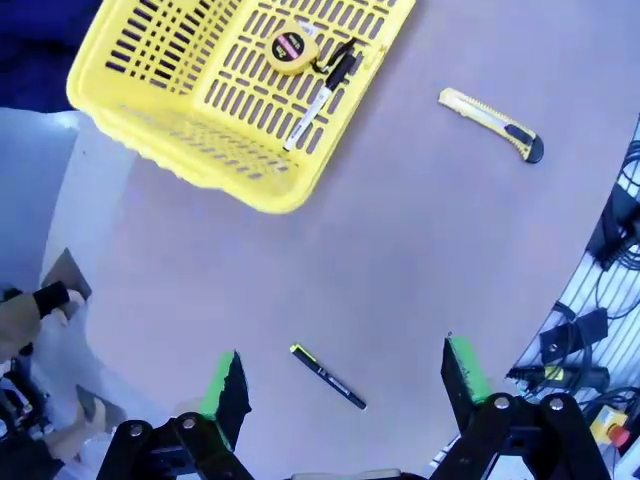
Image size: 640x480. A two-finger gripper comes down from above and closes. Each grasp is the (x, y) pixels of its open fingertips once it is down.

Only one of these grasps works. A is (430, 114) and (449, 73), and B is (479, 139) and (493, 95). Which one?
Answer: B

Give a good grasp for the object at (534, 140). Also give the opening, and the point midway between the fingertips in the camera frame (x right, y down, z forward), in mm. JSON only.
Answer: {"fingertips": [[487, 138], [500, 105]], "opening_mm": 46, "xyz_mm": [209, -144, 379]}

